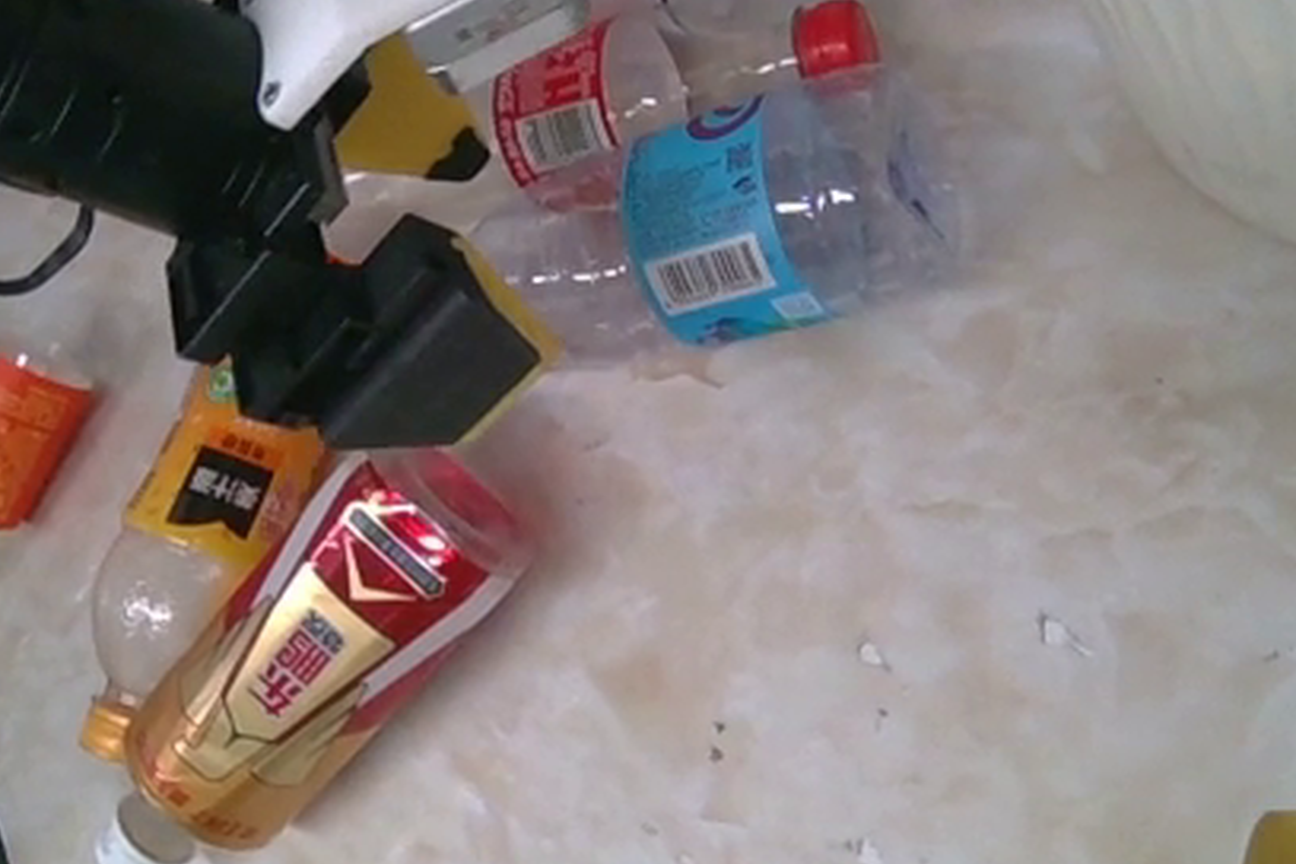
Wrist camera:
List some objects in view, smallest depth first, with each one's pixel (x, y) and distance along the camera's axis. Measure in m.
- plastic bottle blue label: [709, 258]; 0.358 m
- plastic bottle orange cap: [103, 732]; 0.450 m

